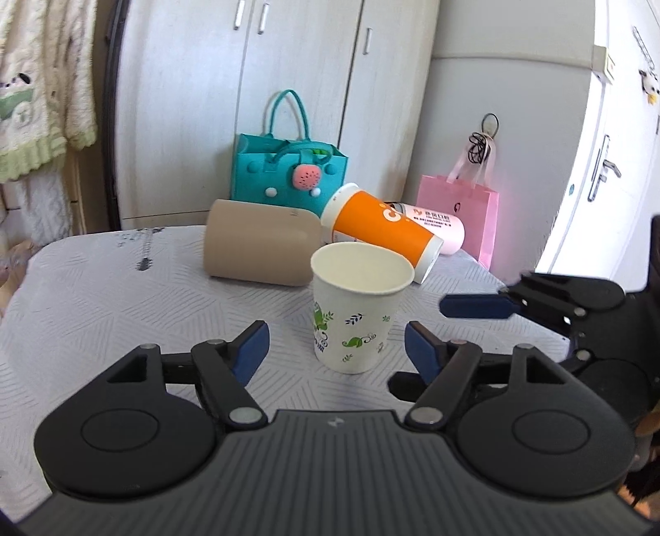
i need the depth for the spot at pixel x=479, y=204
Roughly 32.4 in.

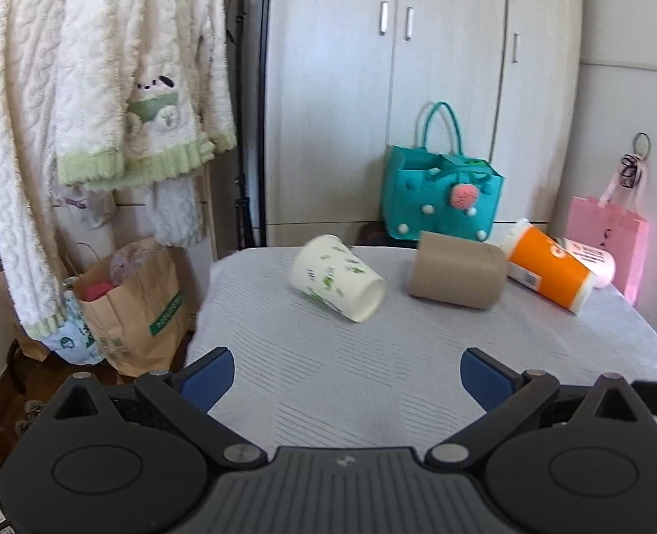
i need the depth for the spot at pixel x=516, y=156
Roughly 39.7 in.

